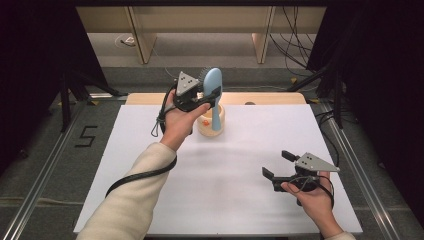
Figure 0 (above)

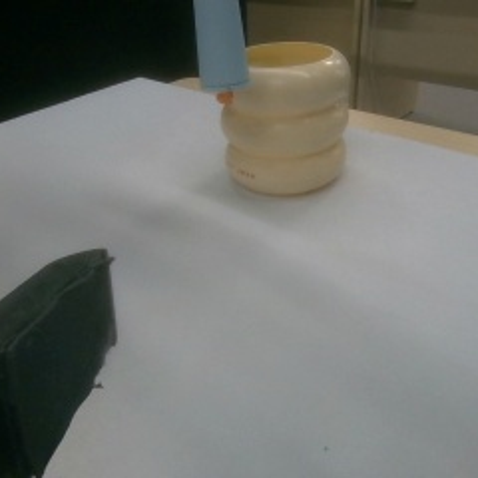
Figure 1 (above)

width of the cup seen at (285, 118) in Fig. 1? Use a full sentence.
The width of the cup seen at (285, 118) in Fig. 1 is 9.7 centimetres.

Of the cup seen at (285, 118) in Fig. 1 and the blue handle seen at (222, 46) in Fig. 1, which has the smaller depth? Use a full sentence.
Measured from the camera, the closer of the cup seen at (285, 118) in Fig. 1 and the blue handle seen at (222, 46) in Fig. 1 is the blue handle.

